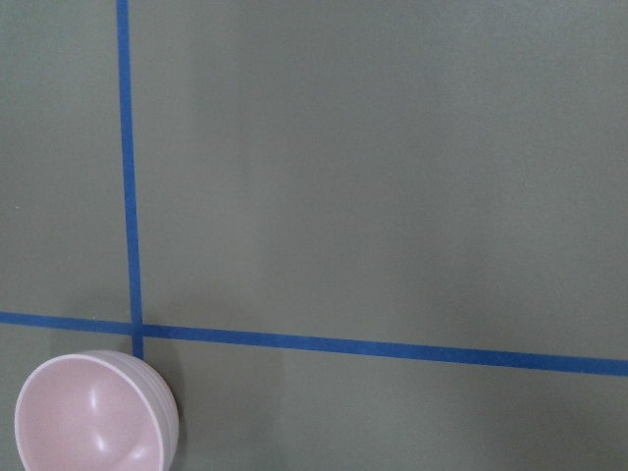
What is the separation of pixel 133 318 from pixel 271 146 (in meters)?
0.173

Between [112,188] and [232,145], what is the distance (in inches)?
4.14

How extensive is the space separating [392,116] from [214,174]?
13.3 cm

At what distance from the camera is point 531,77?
273 mm

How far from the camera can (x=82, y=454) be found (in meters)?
0.340

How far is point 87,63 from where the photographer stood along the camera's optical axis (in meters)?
0.347

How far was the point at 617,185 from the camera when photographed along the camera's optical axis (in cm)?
26.6

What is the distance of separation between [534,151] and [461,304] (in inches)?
4.13

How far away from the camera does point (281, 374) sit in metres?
0.328

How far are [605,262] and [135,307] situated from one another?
1.074 ft

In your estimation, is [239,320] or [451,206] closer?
[451,206]

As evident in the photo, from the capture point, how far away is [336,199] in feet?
1.011

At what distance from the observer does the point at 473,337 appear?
293mm

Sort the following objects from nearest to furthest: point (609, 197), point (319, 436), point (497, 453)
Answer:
point (609, 197) → point (497, 453) → point (319, 436)

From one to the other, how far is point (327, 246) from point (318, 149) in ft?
0.219

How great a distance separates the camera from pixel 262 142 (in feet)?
1.043

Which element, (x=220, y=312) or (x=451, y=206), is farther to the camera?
(x=220, y=312)

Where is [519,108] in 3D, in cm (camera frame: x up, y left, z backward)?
(7.7, -12.5, -27.6)

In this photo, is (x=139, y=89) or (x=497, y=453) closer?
(x=497, y=453)

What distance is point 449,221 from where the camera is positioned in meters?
0.291

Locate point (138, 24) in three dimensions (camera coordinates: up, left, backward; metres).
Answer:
(0.156, 0.130, -0.335)

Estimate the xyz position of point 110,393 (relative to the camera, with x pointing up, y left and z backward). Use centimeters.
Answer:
(-12.4, 15.7, -34.9)

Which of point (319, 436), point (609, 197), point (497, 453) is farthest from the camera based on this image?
point (319, 436)
